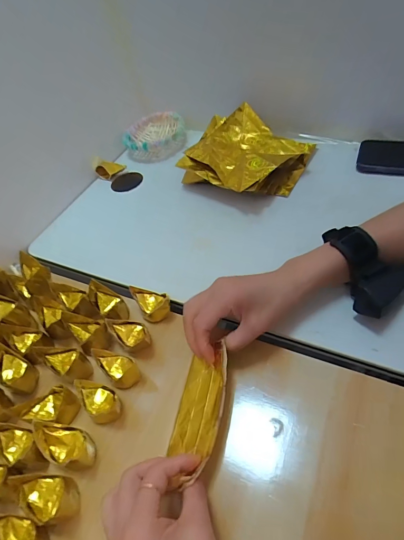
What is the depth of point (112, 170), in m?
0.586
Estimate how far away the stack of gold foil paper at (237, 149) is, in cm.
51.3
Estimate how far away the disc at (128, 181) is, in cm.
59.1
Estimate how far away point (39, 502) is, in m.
0.264
